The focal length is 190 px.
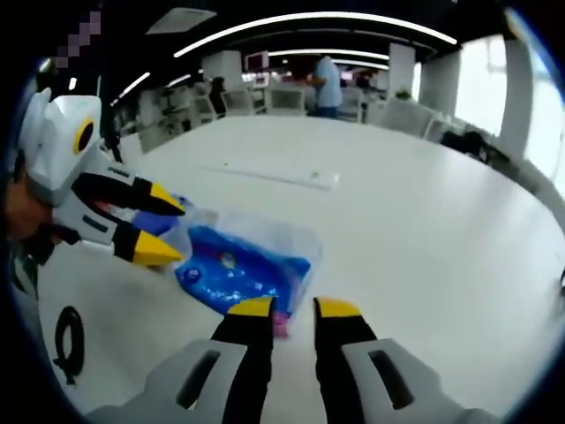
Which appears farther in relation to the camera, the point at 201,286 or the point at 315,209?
the point at 315,209

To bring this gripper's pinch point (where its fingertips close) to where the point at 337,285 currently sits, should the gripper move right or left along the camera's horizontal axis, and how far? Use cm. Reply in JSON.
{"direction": "right", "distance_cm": 3.4}

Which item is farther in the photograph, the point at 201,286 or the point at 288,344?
the point at 201,286

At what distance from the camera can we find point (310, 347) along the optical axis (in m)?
0.124

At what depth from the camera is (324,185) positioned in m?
0.306

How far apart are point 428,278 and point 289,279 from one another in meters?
0.159

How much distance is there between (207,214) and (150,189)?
0.111m

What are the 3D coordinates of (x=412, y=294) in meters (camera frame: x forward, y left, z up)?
(0.150, -0.126, -0.082)

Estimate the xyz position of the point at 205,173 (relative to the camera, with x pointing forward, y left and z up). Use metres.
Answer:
(0.364, 0.182, 0.089)

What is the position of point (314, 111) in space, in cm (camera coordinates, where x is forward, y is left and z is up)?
(216.2, -31.3, 134.6)

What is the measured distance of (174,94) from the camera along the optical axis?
3.698 m

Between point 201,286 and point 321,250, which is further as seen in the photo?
point 321,250

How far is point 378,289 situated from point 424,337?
2.91 inches

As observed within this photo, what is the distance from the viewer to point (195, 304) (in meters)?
0.152

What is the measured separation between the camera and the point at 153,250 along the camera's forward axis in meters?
0.121

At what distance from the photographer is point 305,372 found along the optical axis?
0.107 meters

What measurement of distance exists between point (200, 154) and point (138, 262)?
1.402 ft

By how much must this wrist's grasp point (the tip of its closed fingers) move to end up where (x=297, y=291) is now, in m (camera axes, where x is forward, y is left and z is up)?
(0.014, 0.005, -0.006)

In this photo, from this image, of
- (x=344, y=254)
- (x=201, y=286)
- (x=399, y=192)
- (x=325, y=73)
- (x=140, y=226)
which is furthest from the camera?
(x=325, y=73)

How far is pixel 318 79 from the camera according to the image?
1826 millimetres

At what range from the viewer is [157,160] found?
0.480 metres

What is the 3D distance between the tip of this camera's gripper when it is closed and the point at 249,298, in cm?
5.6

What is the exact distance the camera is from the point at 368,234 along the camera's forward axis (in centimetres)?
21.9

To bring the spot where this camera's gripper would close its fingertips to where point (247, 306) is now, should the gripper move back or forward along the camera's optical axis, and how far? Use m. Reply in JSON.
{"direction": "back", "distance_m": 0.037}

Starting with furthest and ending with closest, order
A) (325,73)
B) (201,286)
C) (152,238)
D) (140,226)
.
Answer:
(325,73) → (140,226) → (201,286) → (152,238)

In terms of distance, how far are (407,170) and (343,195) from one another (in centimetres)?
21.6

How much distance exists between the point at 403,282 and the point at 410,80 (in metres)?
5.693
